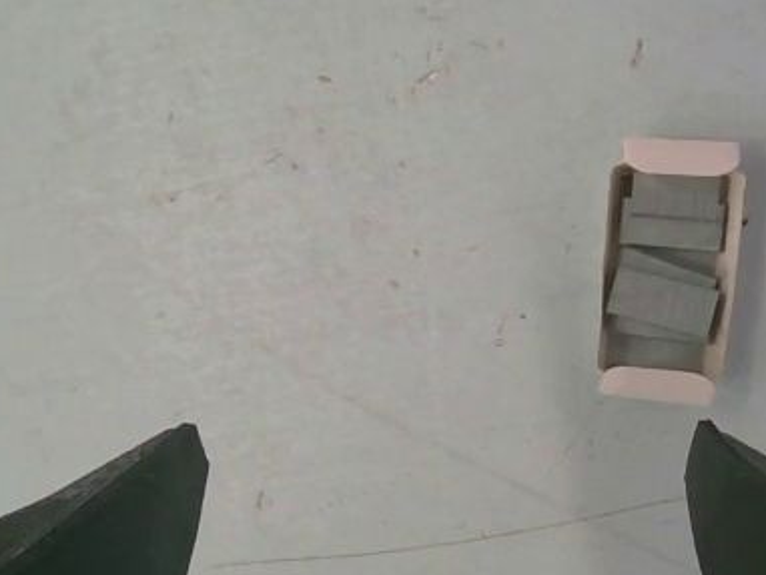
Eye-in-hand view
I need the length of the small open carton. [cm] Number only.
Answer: 6.5
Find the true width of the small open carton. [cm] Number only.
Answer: 3.4
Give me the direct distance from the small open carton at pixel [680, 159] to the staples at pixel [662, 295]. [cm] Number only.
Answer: 3.4
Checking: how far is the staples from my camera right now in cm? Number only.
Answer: 21.9
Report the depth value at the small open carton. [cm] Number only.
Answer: 21.2
